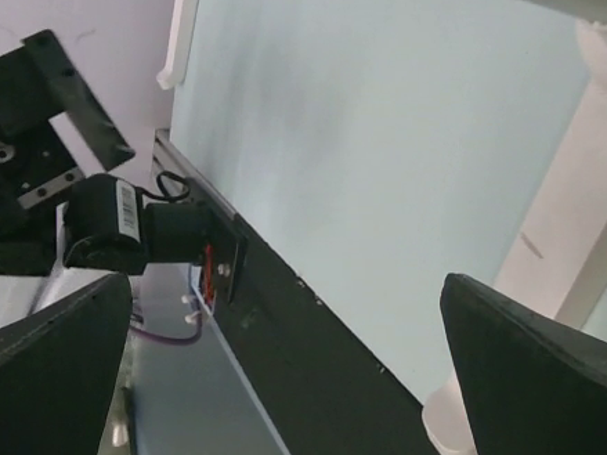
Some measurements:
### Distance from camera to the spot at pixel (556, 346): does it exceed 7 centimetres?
Yes

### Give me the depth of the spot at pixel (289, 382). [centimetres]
Roughly 39.9 centimetres

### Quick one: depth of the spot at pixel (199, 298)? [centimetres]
Roughly 60.3 centimetres

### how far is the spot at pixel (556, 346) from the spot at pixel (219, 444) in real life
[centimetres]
Roughly 51.0 centimetres

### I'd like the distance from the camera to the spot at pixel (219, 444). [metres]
Roughly 0.543 metres

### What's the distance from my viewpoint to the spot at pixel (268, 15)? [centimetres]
Roughly 45.0 centimetres

